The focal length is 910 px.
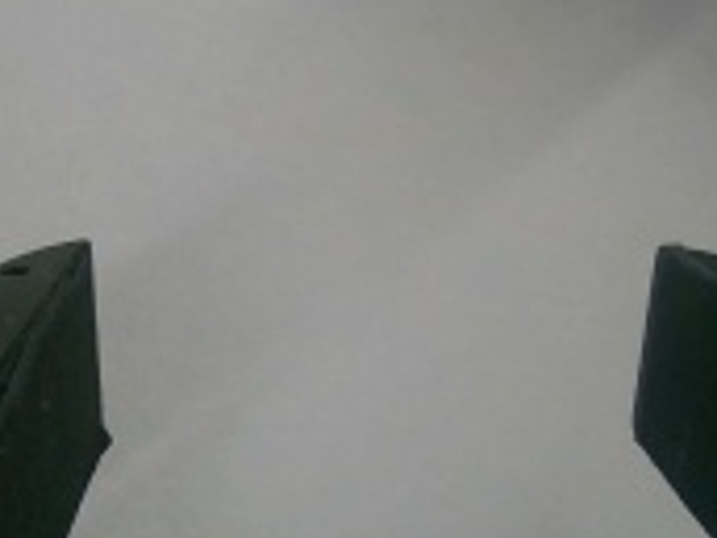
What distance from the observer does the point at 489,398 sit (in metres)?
0.201

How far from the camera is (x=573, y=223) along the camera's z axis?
0.238m

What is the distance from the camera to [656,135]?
0.272m

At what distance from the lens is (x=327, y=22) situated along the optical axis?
23.3 centimetres

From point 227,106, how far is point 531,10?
0.367ft

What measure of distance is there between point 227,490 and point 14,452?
9.5 centimetres

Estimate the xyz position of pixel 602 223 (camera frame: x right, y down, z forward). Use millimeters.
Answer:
(63, -12, 243)

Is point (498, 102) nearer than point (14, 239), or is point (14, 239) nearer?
point (14, 239)

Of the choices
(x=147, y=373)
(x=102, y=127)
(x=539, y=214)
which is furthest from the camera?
(x=539, y=214)

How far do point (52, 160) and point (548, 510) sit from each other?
126 millimetres

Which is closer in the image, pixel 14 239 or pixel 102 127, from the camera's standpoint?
pixel 14 239

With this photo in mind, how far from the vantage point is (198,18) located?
21.5 centimetres

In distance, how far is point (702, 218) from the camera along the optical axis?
0.860 ft

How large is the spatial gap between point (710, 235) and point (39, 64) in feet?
0.601

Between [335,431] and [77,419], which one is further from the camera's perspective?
[335,431]

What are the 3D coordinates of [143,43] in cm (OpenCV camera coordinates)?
(-4.9, -5.1, 20.4)

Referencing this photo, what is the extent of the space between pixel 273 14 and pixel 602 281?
0.106m

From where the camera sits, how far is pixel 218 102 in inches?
8.11

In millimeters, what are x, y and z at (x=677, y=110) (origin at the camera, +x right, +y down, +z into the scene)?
(94, -47, 281)

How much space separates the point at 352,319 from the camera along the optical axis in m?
0.194

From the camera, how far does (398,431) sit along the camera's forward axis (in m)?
0.186

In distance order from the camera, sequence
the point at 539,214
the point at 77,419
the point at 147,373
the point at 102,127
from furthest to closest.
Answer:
the point at 539,214 > the point at 102,127 > the point at 147,373 > the point at 77,419

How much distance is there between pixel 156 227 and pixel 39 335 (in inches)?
4.08
